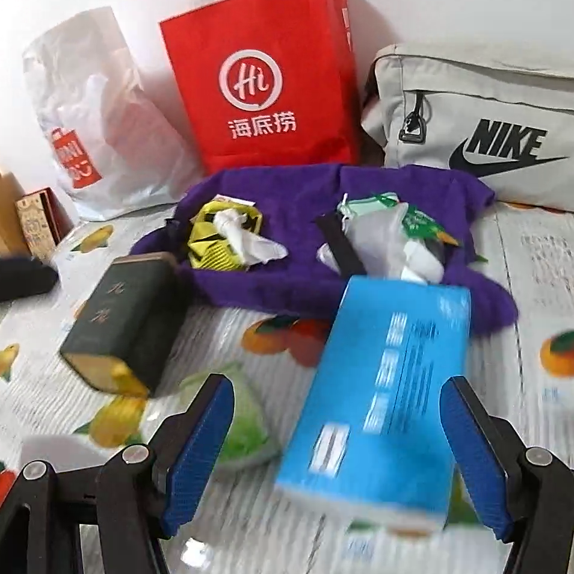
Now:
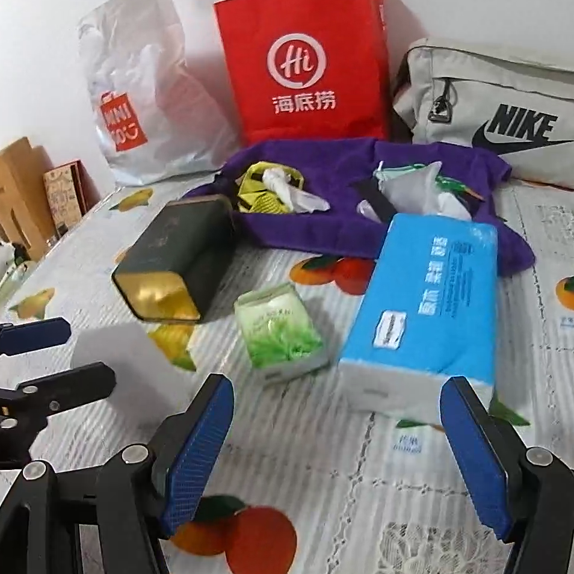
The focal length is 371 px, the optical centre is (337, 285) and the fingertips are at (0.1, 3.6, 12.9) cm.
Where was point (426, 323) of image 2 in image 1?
[372, 442]
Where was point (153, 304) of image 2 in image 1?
[105, 377]
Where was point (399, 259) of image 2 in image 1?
[349, 347]
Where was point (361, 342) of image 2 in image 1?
[298, 463]
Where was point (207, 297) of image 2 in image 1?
[156, 370]
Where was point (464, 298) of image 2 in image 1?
[420, 403]
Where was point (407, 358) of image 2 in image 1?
[348, 484]
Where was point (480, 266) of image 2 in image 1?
[444, 355]
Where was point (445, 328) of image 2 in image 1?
[393, 447]
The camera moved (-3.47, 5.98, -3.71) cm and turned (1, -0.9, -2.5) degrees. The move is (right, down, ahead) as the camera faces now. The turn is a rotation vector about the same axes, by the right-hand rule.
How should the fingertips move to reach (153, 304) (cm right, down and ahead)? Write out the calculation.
Match in image 1: (105, 377)
Lens distortion: too large to triangulate
Depth: about 30.3 cm
Right of the camera: about -16.6 cm
Down from the camera: about 1.8 cm
From the fingertips = (right, down, depth) - fingertips = (-16.6, 1.8, 30.3) - (0.1, 3.6, 12.9) = (-16.7, -1.8, 17.4) cm
Is that point where the fingertips would close? no
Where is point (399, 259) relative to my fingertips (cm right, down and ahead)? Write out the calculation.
Match in image 1: (349, 347)
Lens distortion: small
Without the rotation = (349, 347) rotated by (-1, 0.9, 2.5) degrees = (352, 354)
Parallax in y = 354 - 259 = 95 px
Pixels from centre = 354 - 285 = 69 px
Depth = (focal length * move down - pixels from centre * move ahead) / parallax = (371 * 5.98 - 69 * (-3.71)) / 95 = (2218.58 - (-255.99)) / 95 = 2474.57 / 95 = 26.0 cm
Right of the camera = (x - centre x) * depth / focal length = (399 - 337) * 26.0 / 371 = 4.3 cm
Down from the camera = (y - centre y) * depth / focal length = (259 - 285) * 26.0 / 371 = -1.8 cm
From the fingertips = (right, down, depth) - fingertips = (4.3, -1.8, 26.0) - (0.1, 3.6, 12.9) = (4.2, -5.4, 13.1) cm
Is that point where the fingertips would close? no
